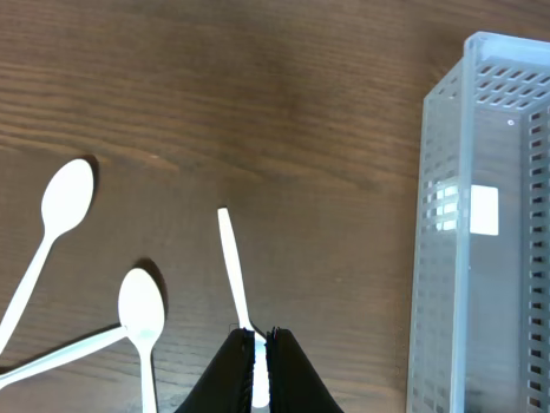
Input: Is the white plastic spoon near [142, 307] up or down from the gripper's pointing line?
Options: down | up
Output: down
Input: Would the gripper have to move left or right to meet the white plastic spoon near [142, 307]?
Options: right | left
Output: left
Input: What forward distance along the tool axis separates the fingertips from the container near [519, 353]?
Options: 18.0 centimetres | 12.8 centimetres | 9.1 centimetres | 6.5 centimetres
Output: 18.0 centimetres
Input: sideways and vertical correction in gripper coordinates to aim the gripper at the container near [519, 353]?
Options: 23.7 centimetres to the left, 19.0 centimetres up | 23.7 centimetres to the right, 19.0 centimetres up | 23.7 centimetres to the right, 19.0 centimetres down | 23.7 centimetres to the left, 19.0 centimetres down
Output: 23.7 centimetres to the right, 19.0 centimetres down
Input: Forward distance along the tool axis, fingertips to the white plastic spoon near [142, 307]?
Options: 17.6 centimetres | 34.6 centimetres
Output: 17.6 centimetres
